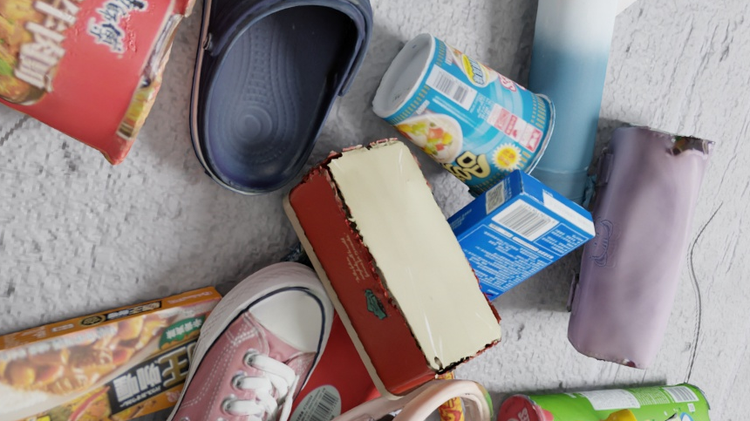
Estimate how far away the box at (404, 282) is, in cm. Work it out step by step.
Edges: (330, 153), (445, 371)
Real size ≈ 17.3 cm
Size in the image = √((445 - 330)² + (371 - 153)²) = 246 px
Focal length ≈ 800 px
Depth = focal length · real size / size in the image = 800 · 17.3 / 246 = 56.3 cm
